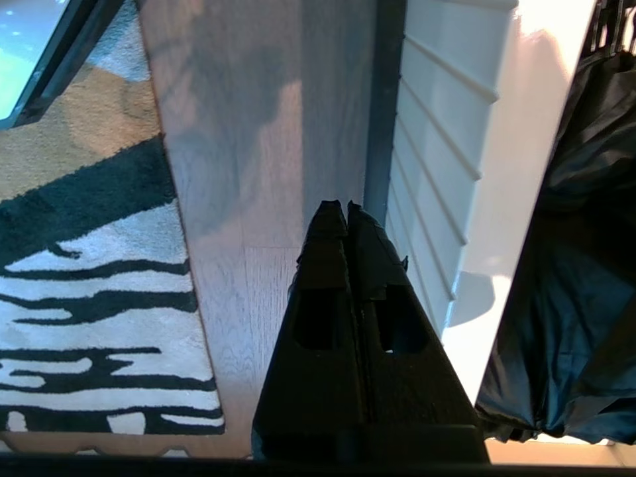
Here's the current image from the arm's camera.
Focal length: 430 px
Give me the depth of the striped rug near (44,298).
~65.9 centimetres.

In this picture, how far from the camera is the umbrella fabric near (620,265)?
~17.1 centimetres.

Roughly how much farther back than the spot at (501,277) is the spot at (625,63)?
~4.0 centimetres.

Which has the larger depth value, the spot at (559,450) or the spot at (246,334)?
The spot at (246,334).

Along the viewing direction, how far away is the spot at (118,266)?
~62.6 centimetres.

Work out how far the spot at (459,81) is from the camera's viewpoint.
~14.0 centimetres.

